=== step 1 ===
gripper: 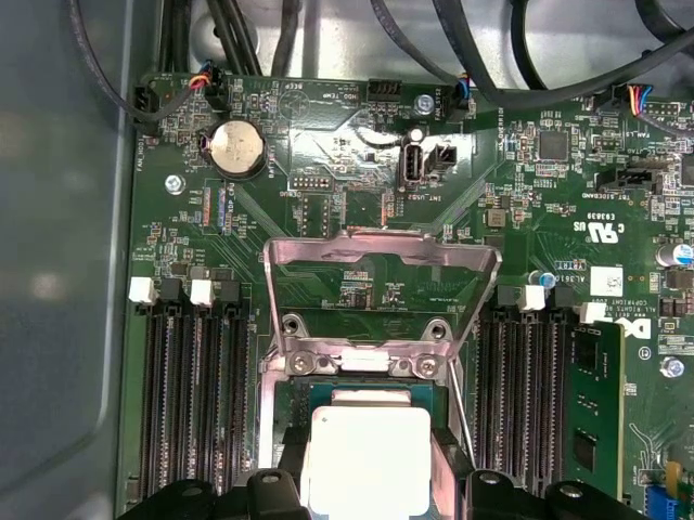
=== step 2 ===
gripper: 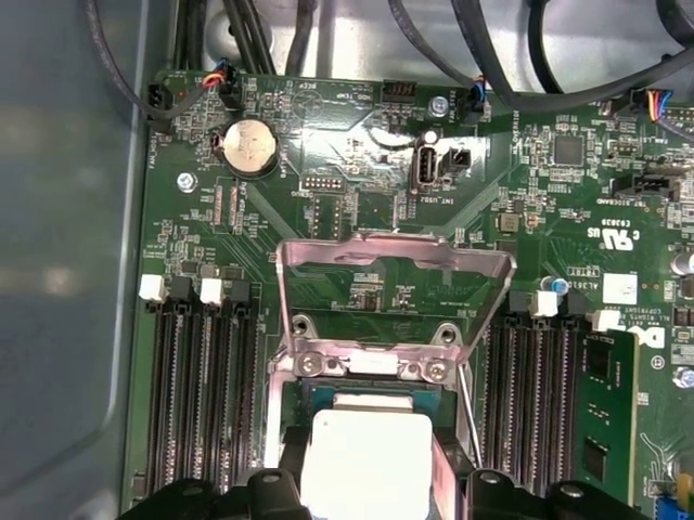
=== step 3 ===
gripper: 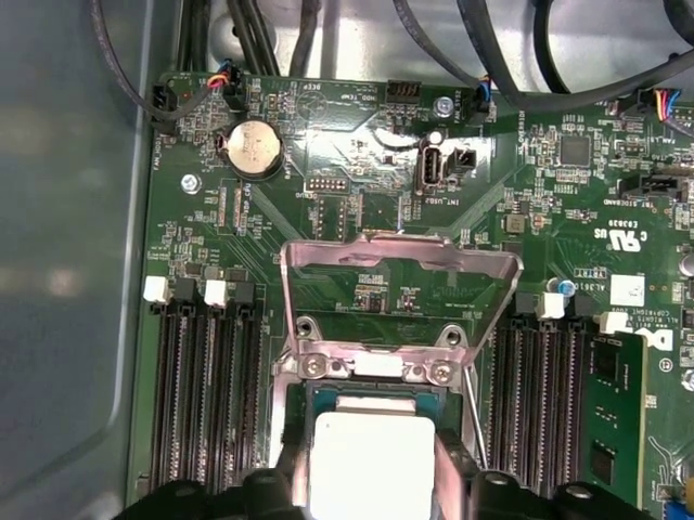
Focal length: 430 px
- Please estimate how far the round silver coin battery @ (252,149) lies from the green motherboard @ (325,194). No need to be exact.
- 3 cm
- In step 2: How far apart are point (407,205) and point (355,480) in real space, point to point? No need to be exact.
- 10 cm
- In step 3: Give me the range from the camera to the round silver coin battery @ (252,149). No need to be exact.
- 16 cm
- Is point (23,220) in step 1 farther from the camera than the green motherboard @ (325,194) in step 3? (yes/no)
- no
